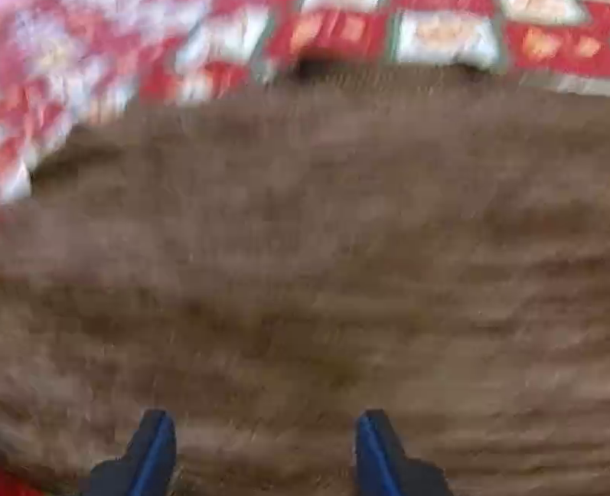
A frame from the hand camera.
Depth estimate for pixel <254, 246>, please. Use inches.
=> 8.0in.
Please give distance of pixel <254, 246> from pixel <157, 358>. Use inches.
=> 2.5in.
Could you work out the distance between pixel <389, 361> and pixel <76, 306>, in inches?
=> 5.6in.
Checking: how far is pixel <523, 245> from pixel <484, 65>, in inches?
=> 7.2in.
